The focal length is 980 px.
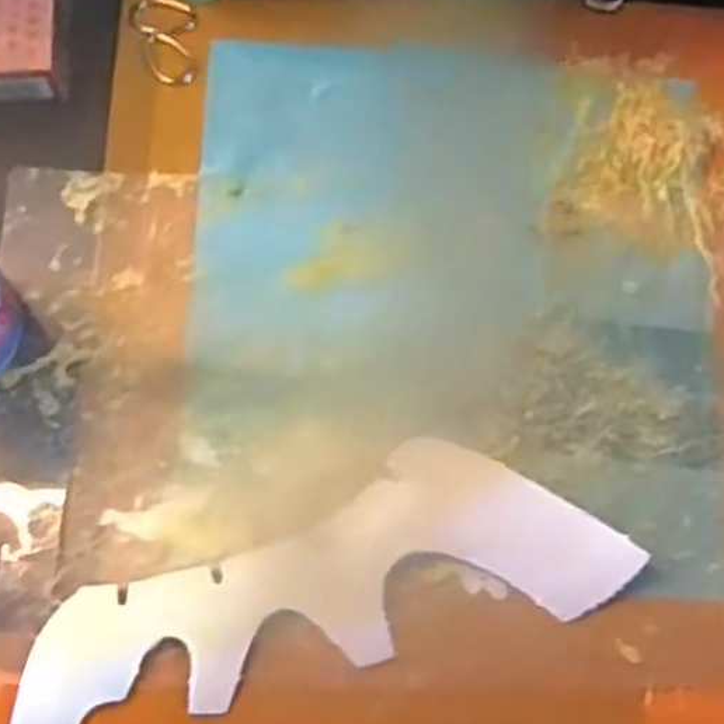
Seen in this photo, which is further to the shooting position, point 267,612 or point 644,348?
point 644,348

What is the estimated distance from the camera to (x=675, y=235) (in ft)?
1.413

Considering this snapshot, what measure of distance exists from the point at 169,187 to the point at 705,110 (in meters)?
0.244

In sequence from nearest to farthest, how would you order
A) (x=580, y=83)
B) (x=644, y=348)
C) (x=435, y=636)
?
1. (x=435, y=636)
2. (x=644, y=348)
3. (x=580, y=83)

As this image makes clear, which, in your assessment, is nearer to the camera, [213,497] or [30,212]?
[213,497]

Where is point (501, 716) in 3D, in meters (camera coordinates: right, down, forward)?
(0.053, 0.134, 0.358)

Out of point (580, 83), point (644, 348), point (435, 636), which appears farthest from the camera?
point (580, 83)

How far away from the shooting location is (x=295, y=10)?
1.574ft

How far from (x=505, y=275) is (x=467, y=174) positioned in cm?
5.0

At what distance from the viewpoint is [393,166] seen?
0.442 metres

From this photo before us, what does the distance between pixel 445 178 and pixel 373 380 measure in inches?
3.90

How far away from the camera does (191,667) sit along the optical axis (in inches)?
14.18

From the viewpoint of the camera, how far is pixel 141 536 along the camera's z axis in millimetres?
381

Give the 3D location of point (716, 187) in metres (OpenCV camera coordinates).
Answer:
(0.157, -0.076, 0.441)

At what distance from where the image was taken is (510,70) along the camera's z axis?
461 mm

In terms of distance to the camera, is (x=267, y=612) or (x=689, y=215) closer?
(x=267, y=612)

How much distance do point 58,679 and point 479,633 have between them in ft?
0.519

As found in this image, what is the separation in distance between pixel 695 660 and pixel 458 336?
0.521 ft

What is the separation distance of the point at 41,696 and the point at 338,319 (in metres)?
0.187

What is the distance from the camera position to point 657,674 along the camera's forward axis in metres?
0.360

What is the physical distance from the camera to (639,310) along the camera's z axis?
0.416 m

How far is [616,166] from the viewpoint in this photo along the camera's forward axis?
0.443m

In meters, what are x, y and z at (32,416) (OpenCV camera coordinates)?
(-0.133, 0.023, 0.404)
